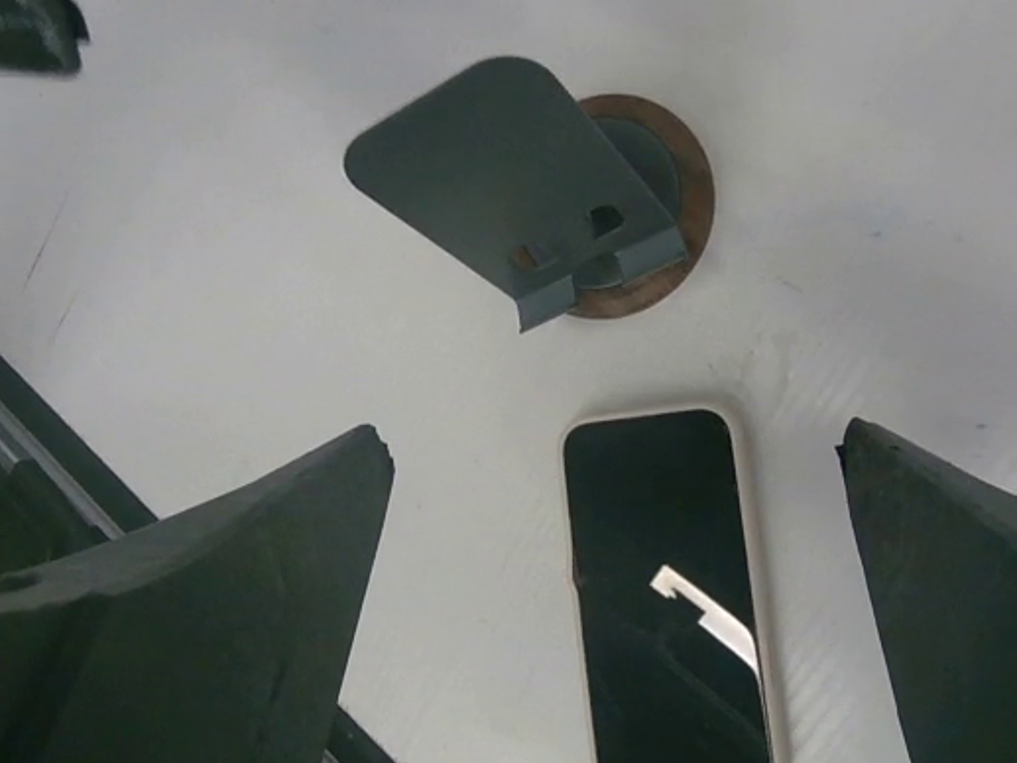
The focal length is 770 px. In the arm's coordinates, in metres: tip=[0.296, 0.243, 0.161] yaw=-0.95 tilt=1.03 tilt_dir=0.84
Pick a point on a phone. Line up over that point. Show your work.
Phone: at (658, 518)
Where the gripper would land: (765, 437)
Gap right in the image ≈ -0.040 m
Gap up in the image ≈ -0.030 m
Image right, in the arm's axes = (cos(yaw), sin(yaw)) = (cos(-0.95), sin(-0.95)) = (0.582, -0.813)
Image up, in the arm's axes = (-sin(yaw), cos(yaw)) = (0.813, 0.582)
Move = gap right × image right + gap up × image up = -0.040 × (0.582, -0.813) + (-0.030) × (0.813, 0.582) = (-0.048, 0.015) m
New position = tip + move = (0.296, 0.243) + (-0.048, 0.015) = (0.248, 0.258) m
Length of the move = √((-0.048)² + 0.015²) = 0.050 m
Already lined up (within 0.02 m)? 0.050 ≥ 0.02, so no
